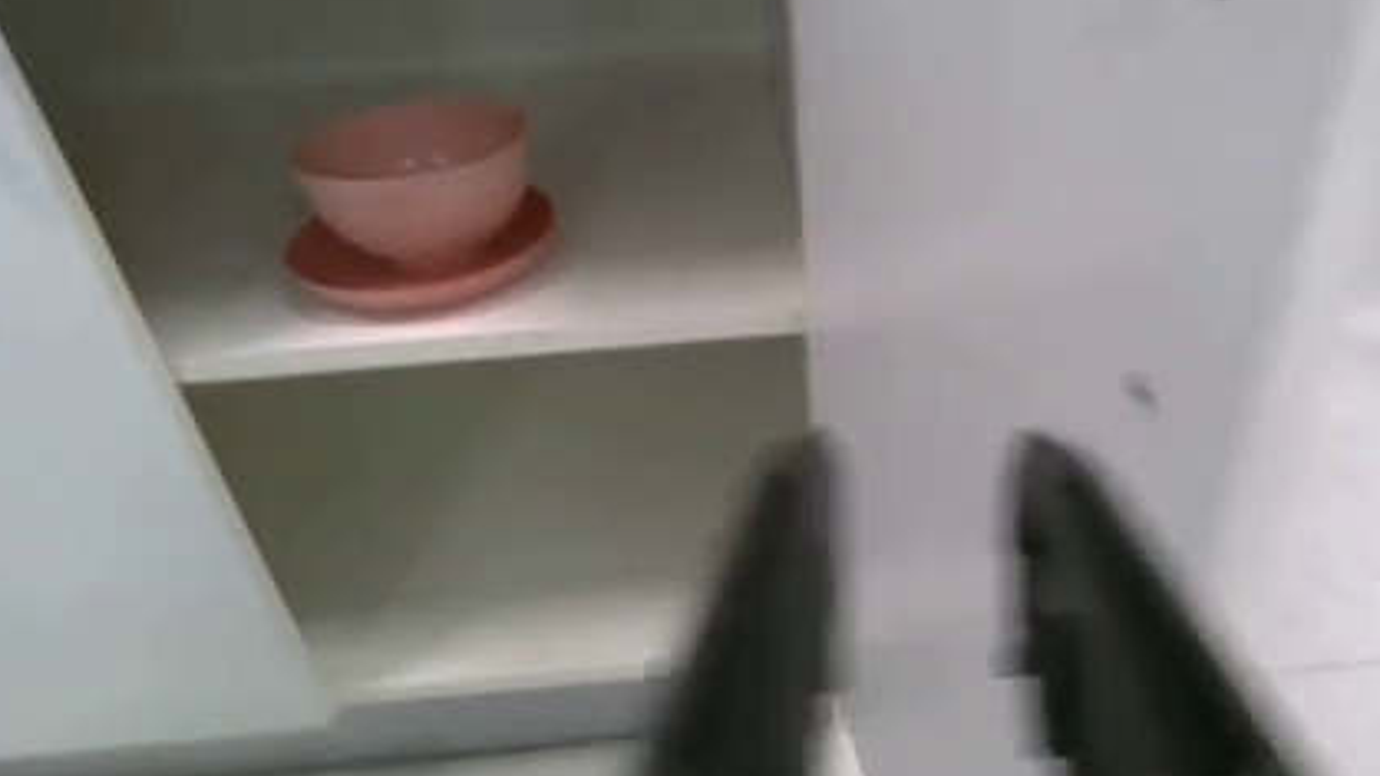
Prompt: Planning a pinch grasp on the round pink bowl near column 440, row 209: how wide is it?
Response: Roughly 4.9 inches.

